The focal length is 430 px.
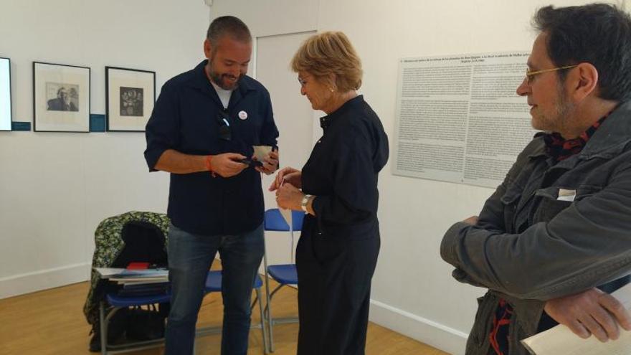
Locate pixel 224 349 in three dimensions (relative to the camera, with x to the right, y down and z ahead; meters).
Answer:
(-0.49, 0.91, 2.31)

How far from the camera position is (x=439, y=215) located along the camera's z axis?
3023 mm

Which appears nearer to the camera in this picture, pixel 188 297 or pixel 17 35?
pixel 188 297

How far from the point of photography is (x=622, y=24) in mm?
874

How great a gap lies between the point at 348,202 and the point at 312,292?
401 millimetres

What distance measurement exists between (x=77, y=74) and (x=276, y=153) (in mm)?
2651

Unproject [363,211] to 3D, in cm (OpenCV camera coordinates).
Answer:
(18, 12, 161)

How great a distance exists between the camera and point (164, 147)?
2023 mm

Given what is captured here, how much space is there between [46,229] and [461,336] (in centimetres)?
352

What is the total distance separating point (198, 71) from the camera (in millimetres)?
2092

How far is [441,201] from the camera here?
9.87 ft

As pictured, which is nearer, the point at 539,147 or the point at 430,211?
the point at 539,147

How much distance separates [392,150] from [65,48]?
2944 millimetres

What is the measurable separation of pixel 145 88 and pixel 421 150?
2.85 metres

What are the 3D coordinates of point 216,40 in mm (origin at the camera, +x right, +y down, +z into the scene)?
(-457, -630, 2000)

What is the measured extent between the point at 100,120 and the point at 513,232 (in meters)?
3.94

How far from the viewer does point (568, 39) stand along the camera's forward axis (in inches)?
36.2

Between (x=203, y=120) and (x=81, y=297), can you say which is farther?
(x=81, y=297)

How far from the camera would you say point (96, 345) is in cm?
279

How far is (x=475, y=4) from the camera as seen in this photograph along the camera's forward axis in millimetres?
2764

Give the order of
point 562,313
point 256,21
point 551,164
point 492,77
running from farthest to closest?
point 256,21 → point 492,77 → point 551,164 → point 562,313

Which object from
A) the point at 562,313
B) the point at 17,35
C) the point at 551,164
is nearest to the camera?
the point at 562,313

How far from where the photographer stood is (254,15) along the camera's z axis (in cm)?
435
